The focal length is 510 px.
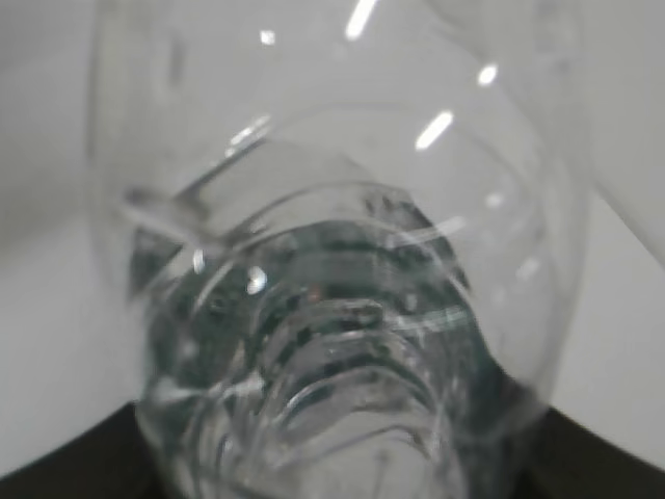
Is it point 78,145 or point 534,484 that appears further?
point 78,145

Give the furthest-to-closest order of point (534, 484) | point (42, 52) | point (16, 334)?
point (42, 52), point (16, 334), point (534, 484)

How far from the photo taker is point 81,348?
23.0 cm

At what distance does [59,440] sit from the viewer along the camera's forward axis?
21.1 cm

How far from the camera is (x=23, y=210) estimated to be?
0.792 ft

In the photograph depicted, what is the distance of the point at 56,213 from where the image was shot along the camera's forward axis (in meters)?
0.248

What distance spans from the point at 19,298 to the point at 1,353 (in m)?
0.024

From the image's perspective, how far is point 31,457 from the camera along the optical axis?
20.3 cm

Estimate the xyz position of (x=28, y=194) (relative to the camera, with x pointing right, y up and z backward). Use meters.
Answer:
(-0.146, 0.017, -0.246)

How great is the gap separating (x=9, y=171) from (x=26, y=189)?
0.012 metres

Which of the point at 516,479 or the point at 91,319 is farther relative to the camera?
the point at 91,319

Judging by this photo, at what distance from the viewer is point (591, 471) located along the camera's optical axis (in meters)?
0.063

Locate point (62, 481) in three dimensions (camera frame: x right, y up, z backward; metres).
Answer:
(-0.032, -0.030, -0.061)

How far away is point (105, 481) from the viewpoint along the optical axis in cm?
6.1

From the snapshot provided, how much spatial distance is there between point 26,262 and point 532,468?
0.236m

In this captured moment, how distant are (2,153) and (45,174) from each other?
0.80 inches

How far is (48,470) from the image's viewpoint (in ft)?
0.209
